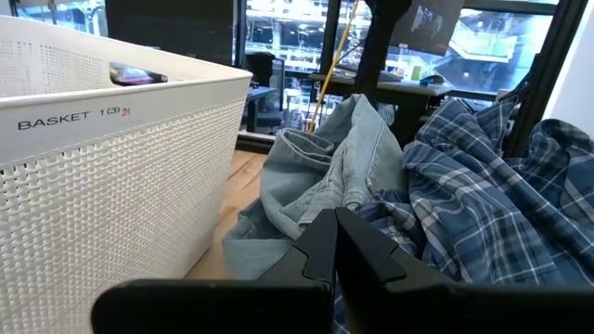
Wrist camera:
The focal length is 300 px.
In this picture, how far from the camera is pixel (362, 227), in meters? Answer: 0.085
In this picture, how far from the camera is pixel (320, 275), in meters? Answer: 0.060
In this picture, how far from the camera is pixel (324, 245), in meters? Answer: 0.074
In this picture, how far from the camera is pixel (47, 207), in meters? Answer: 0.130
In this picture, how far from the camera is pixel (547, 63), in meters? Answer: 0.575
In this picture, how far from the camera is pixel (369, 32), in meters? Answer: 0.572
